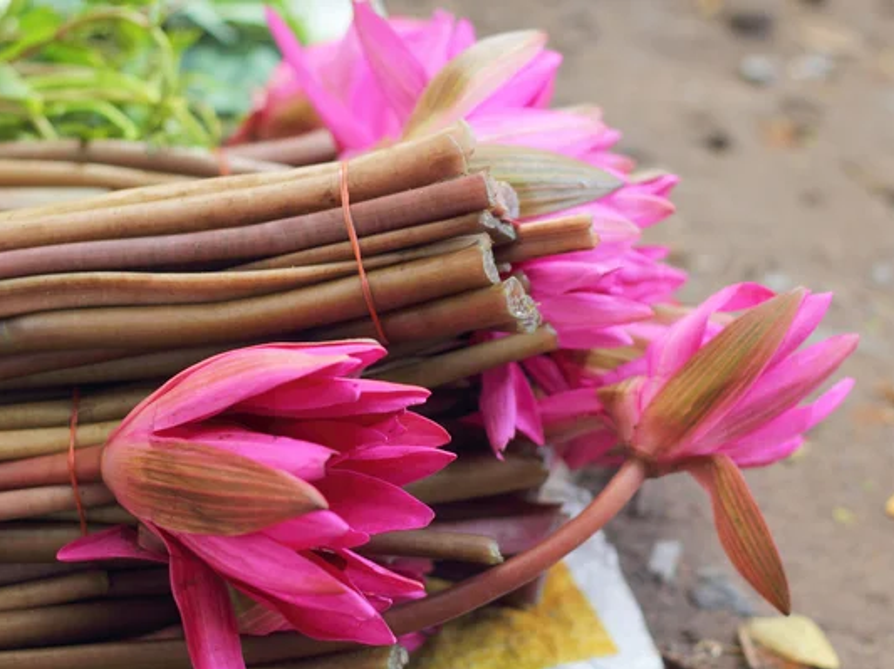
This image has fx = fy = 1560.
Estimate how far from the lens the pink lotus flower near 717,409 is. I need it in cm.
Around 43.4 cm
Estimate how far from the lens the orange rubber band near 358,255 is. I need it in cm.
Around 43.1 cm
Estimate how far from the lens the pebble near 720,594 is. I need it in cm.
Around 56.6 cm
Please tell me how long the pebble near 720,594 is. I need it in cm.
Around 2.3 cm
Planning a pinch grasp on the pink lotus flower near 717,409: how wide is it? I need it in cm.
Around 8.5 cm
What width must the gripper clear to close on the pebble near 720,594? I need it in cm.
Around 1.3 cm
